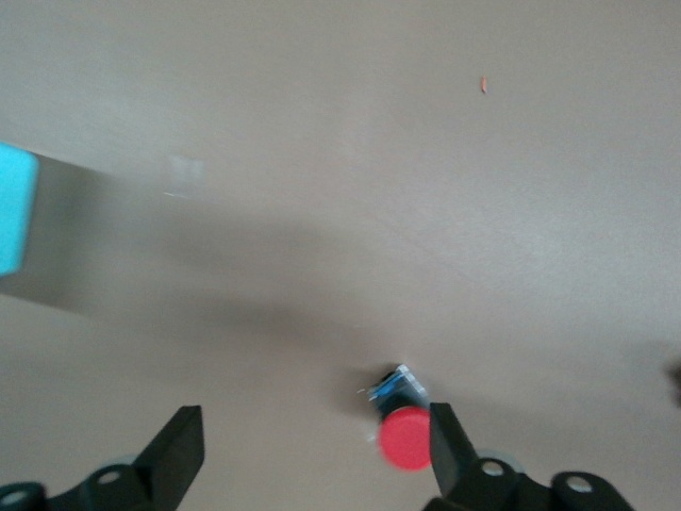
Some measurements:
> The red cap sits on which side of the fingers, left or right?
Right
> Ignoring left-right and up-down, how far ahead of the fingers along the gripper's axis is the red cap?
7 centimetres
